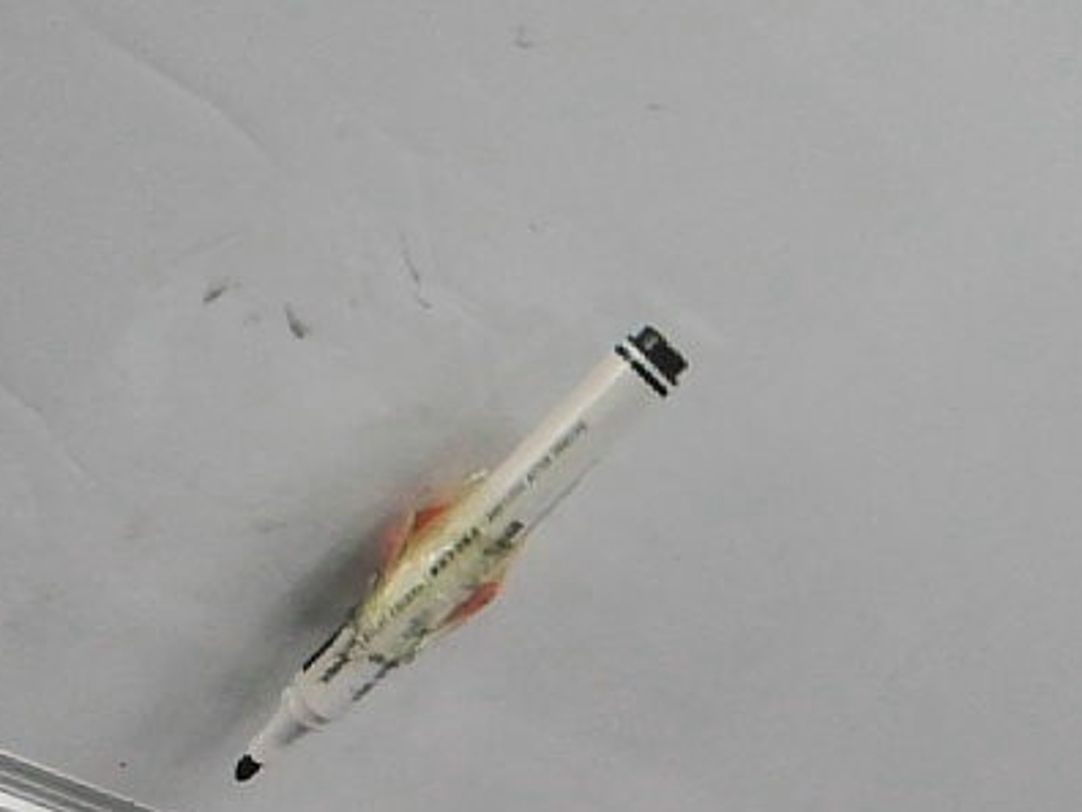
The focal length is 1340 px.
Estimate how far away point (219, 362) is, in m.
0.28
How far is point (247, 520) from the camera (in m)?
0.29
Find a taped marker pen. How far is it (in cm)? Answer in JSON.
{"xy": [449, 550], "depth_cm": 28.5}
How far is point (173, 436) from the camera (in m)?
0.28
